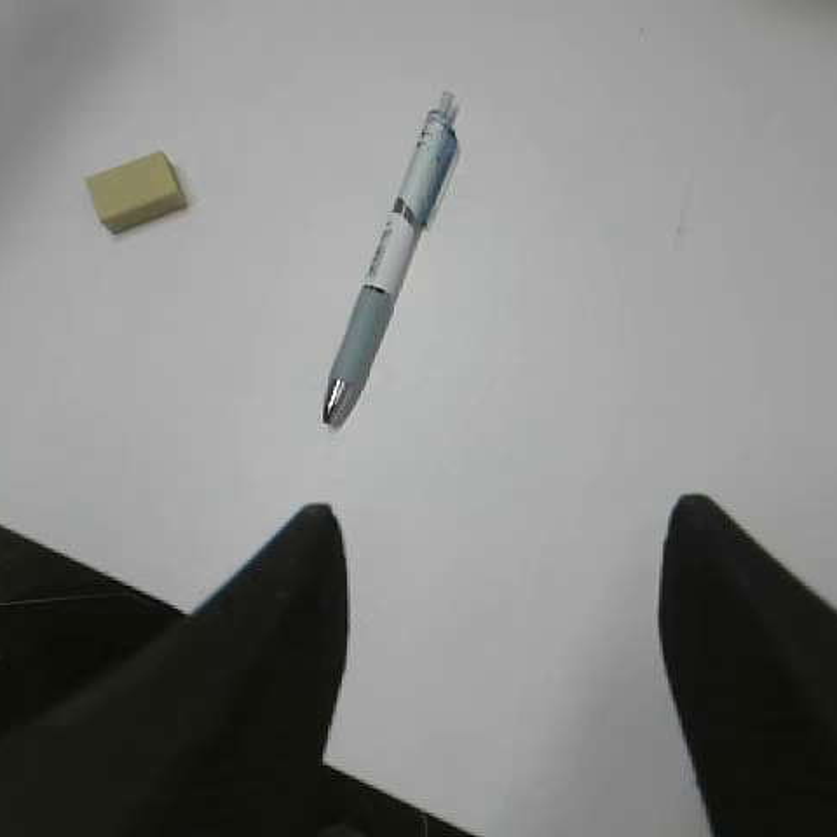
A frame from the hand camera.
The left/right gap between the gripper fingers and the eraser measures 13.9 centimetres left.
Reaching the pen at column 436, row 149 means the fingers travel 2.4 centimetres left, 1.8 centimetres up and 25.4 centimetres forward.
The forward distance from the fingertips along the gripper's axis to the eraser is 23.8 centimetres.
